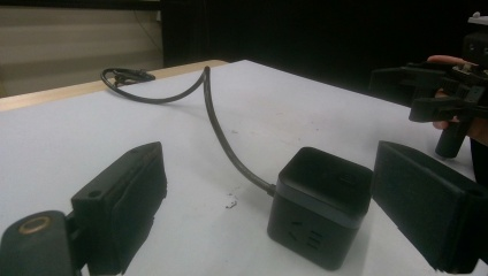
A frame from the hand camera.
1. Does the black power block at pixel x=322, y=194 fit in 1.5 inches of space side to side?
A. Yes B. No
B. No
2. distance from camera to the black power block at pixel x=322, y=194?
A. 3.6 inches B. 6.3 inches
B. 6.3 inches
